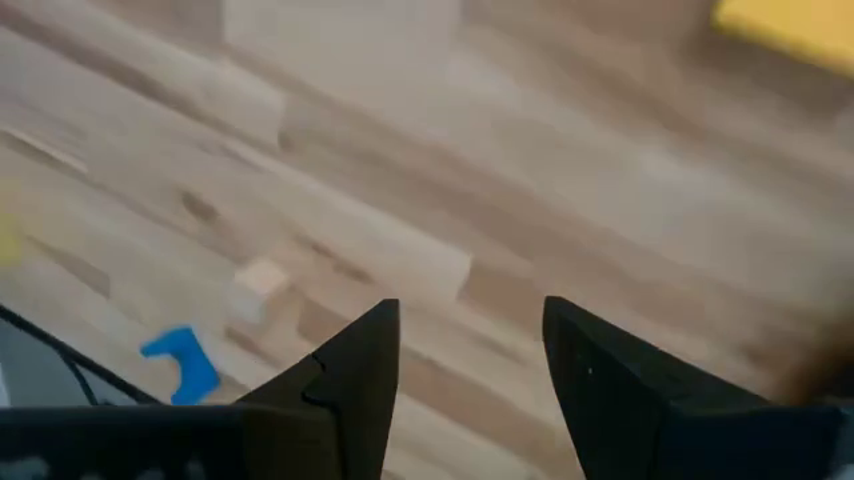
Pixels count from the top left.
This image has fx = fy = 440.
Left or right: which way must the jaws travel to line up with the yellow block at (805, 27)?
Right
how far till the fingertips are even with the yellow block at (805, 27)
In centimeters, please. Roughly is fine.
9 centimeters
Based on the hand-eye camera, up or down to aim at the yellow block at (805, 27)?
Up
